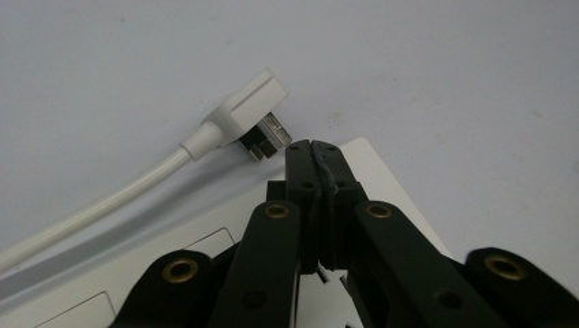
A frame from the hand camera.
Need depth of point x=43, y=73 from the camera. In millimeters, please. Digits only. 153
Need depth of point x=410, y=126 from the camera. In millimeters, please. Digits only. 181
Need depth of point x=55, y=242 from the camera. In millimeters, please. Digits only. 109
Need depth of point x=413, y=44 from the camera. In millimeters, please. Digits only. 211
